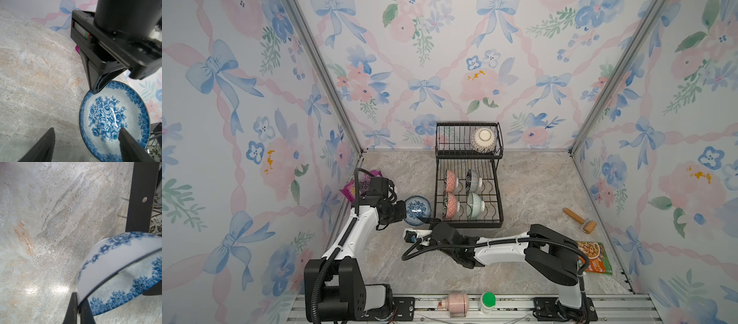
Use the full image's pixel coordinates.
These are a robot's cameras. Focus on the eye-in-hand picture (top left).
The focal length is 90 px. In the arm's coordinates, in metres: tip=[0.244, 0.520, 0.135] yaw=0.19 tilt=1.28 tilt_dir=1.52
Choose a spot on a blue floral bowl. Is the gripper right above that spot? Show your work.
Blue floral bowl: at (114, 119)
Spot straight below the gripper: (48, 147)
Error right in the picture ≈ 0.081 m
Error up in the picture ≈ 0.039 m
Picture right, in the arm's axes = (cos(yaw), sin(yaw)) = (cos(0.19), sin(0.19)) = (0.982, 0.189)
Picture up, in the arm's axes = (-sin(yaw), cos(yaw)) = (-0.189, 0.982)
Move = error right × picture right + error up × picture up = 0.081 × (0.982, 0.189) + 0.039 × (-0.189, 0.982) = (0.072, 0.054) m
Target = tip + move = (0.244, 0.520) + (0.072, 0.054) = (0.316, 0.574) m
Distance to move = √(0.072² + 0.054²) = 0.090 m
Lined up (within 0.02 m)? 0.090 ≥ 0.02, so no
